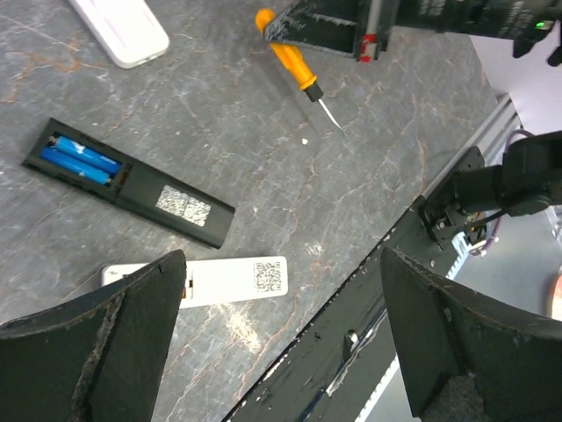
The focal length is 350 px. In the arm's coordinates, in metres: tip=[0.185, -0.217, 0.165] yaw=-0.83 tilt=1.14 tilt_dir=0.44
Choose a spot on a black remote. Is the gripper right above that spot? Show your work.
Black remote: at (132, 189)
Spot straight below the gripper: (178, 265)
Offset right in the picture ≈ -0.042 m
Offset up in the picture ≈ 0.055 m
Picture right, in the arm's axes = (cos(yaw), sin(yaw)) = (cos(-0.83), sin(-0.83)) = (0.675, -0.738)
Picture up, in the arm's axes = (-sin(yaw), cos(yaw)) = (0.738, 0.675)
Move = offset right × picture right + offset up × picture up = -0.042 × (0.675, -0.738) + 0.055 × (0.738, 0.675) = (0.012, 0.068) m
Target = tip + move = (0.185, -0.217) + (0.012, 0.068) = (0.197, -0.149) m
Length of the move = √(0.012² + 0.068²) = 0.069 m
Lined up (within 0.02 m)? 0.069 ≥ 0.02, so no
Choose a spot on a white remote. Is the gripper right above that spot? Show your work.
White remote: at (233, 280)
Spot straight below the gripper: (178, 265)
Offset right in the picture ≈ 0.039 m
Offset up in the picture ≈ -0.012 m
Picture right, in the arm's axes = (cos(yaw), sin(yaw)) = (cos(-0.83), sin(-0.83)) = (0.675, -0.738)
Picture up, in the arm's axes = (-sin(yaw), cos(yaw)) = (0.738, 0.675)
Move = offset right × picture right + offset up × picture up = 0.039 × (0.675, -0.738) + (-0.012) × (0.738, 0.675) = (0.017, -0.037) m
Target = tip + move = (0.185, -0.217) + (0.017, -0.037) = (0.202, -0.254) m
Length of the move = √(0.017² + (-0.037)²) = 0.041 m
Lined up (within 0.02 m)? 0.041 ≥ 0.02, so no
